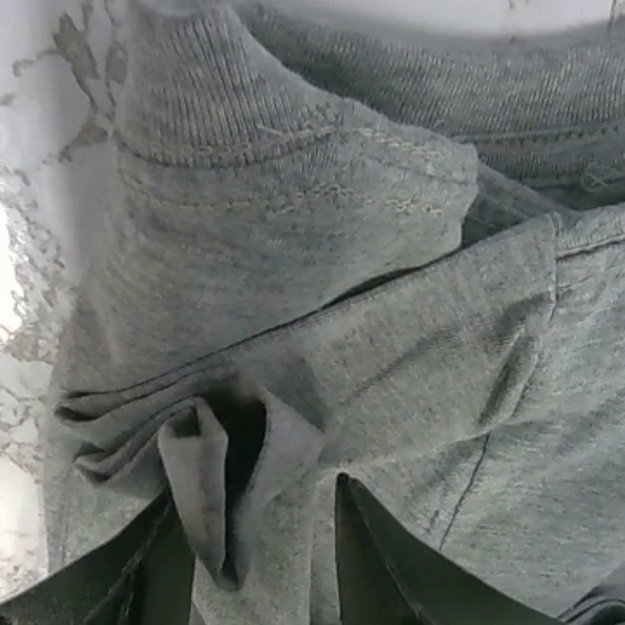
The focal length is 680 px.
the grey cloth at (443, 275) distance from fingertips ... 2.4 inches.
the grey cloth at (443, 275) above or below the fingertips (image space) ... Above.
